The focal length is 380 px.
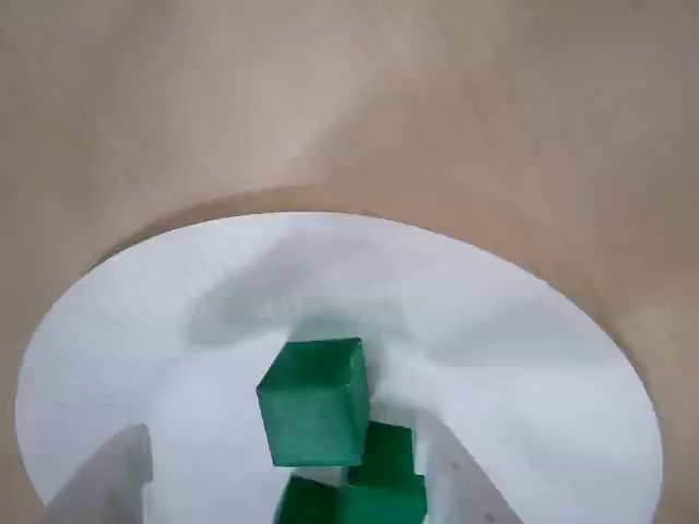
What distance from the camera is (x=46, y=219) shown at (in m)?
0.102

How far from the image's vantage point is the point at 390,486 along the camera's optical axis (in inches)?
3.96

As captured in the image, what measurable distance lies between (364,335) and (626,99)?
80mm

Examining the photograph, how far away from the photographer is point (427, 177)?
90mm

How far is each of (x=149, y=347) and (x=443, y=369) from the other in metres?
0.085

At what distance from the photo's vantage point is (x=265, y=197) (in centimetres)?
9.5

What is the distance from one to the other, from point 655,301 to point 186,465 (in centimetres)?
14.8

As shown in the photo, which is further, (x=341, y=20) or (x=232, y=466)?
(x=232, y=466)

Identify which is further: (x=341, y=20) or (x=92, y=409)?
(x=92, y=409)

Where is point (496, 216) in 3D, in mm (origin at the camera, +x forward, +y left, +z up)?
(92, -43, 17)

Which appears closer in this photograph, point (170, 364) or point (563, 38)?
point (563, 38)

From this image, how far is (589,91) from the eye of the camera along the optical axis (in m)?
0.081

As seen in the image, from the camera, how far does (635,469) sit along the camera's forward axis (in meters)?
0.110

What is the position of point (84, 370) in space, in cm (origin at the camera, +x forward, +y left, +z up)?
(11.6, 7.1, -2.5)

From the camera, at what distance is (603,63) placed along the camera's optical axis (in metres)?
0.079

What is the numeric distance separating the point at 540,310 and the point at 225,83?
0.304ft

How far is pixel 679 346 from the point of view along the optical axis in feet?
0.330

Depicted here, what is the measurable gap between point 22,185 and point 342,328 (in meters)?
0.092

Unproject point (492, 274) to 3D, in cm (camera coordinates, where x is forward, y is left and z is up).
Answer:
(9.2, -4.2, 0.3)

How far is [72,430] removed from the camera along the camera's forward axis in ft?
0.413
